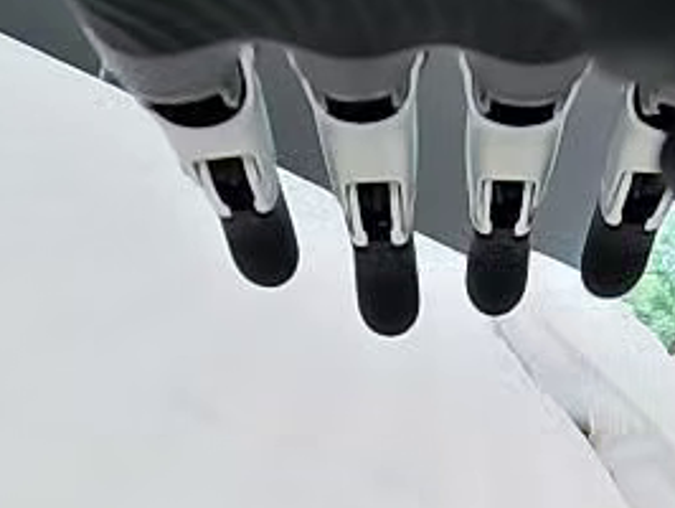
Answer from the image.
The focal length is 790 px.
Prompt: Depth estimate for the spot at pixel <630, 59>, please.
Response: 6.9 cm

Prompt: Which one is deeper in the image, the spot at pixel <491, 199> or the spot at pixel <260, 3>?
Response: the spot at pixel <491, 199>

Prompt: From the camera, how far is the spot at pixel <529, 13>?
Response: 8.3 cm

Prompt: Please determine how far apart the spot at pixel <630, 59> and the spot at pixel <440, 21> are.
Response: 2.5 cm

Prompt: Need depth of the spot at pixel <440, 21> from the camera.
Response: 8.9 cm

